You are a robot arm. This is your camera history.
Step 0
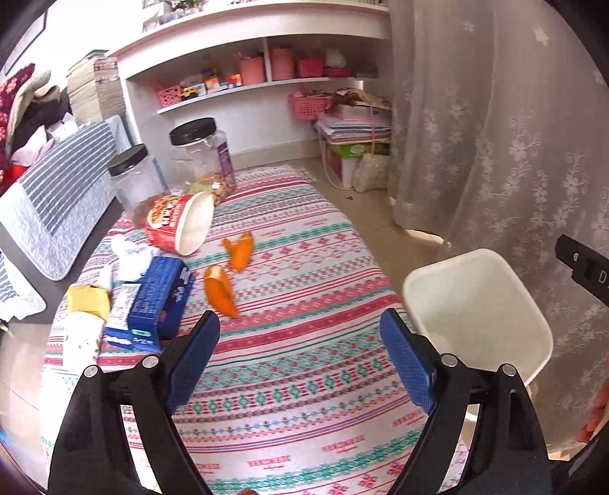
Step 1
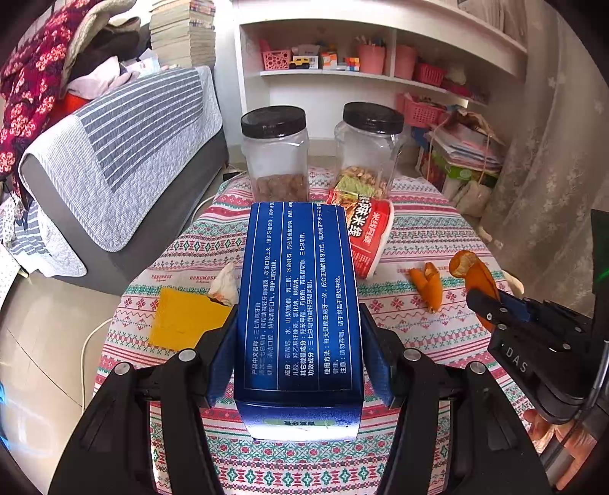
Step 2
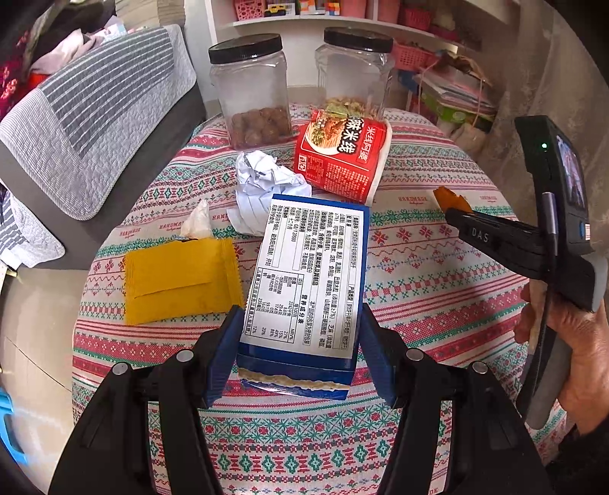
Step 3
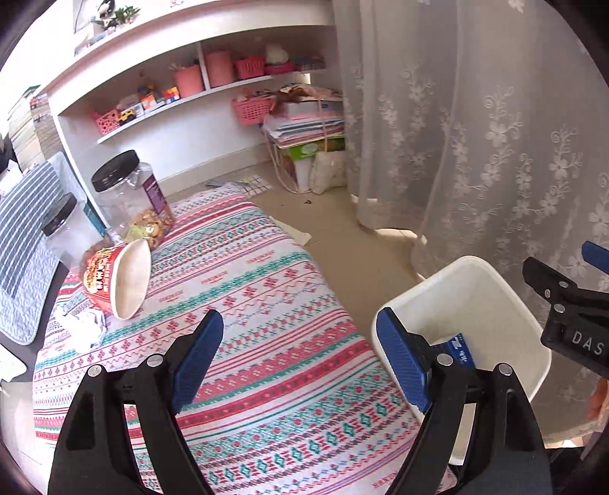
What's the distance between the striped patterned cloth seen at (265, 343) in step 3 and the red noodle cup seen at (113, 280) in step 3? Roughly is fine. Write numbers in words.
Twenty-one centimetres.
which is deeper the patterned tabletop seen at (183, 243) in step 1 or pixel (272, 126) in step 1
The patterned tabletop seen at (183, 243) in step 1.
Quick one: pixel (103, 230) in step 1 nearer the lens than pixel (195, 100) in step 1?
Yep.
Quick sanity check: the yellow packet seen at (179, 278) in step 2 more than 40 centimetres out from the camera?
Nope.
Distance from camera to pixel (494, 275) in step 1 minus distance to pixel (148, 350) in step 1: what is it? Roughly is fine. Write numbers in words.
Six centimetres.
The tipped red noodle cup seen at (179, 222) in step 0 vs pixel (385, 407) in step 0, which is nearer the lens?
Pixel (385, 407) in step 0.
